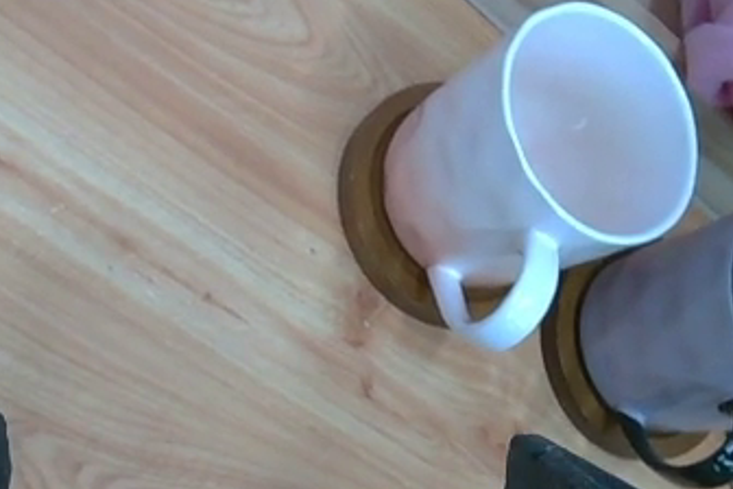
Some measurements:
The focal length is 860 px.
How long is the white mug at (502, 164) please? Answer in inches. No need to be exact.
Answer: 5 inches
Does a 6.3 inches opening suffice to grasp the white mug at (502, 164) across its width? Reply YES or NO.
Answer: YES
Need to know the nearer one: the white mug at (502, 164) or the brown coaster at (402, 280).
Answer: the white mug
